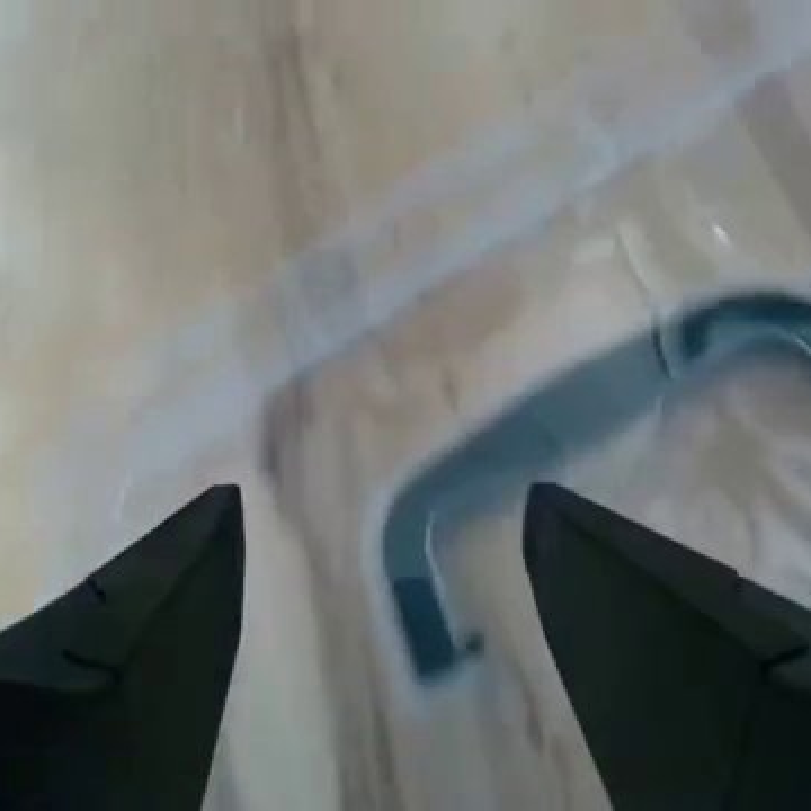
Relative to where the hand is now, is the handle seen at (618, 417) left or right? Right.
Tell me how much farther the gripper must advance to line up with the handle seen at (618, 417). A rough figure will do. 0.04 m.
